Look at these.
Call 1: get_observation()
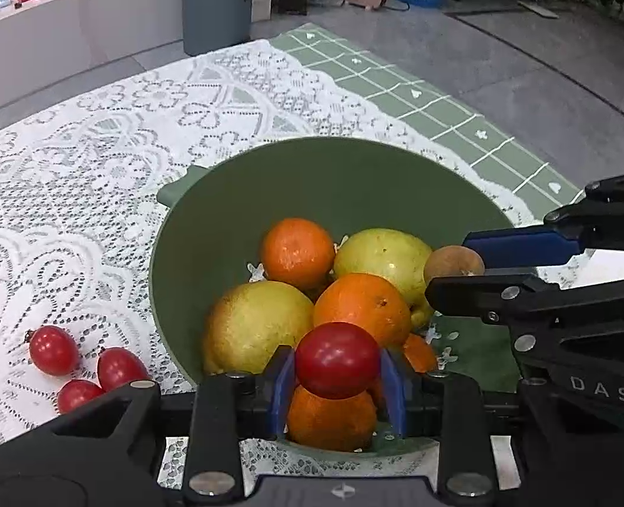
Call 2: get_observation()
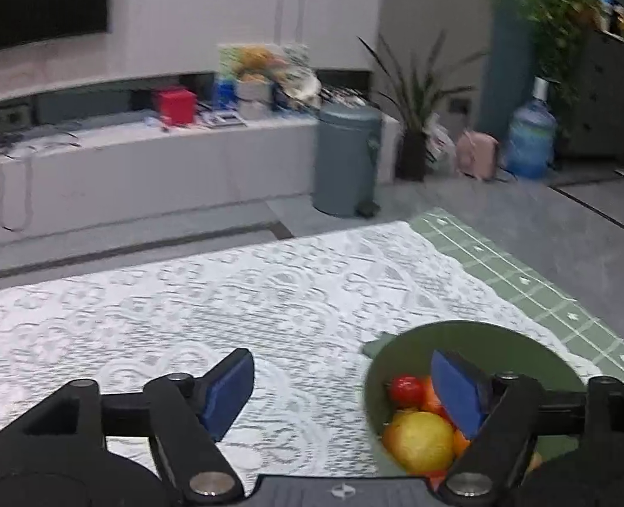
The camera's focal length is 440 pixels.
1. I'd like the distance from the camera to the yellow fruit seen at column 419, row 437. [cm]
Somewhere near 29 centimeters.
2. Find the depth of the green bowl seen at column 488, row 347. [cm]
38 centimeters or so.
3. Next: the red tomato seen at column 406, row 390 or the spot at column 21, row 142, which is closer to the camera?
The nearer one is the red tomato seen at column 406, row 390.
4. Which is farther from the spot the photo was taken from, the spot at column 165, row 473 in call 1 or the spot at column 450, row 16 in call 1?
It's the spot at column 450, row 16 in call 1.
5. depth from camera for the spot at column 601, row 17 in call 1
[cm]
It's about 302 centimeters away.
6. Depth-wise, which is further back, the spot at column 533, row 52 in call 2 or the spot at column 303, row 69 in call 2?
The farther one is the spot at column 533, row 52 in call 2.
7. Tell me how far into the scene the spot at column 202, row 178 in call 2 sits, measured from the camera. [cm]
Looks like 162 centimeters.
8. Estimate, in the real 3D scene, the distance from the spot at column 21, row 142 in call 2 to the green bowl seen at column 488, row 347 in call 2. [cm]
Around 172 centimeters, point to point.
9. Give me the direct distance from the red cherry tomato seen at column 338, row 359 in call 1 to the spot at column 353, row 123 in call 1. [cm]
Around 34 centimeters, point to point.
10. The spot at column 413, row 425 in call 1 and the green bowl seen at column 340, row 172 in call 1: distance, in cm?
About 21 centimeters apart.
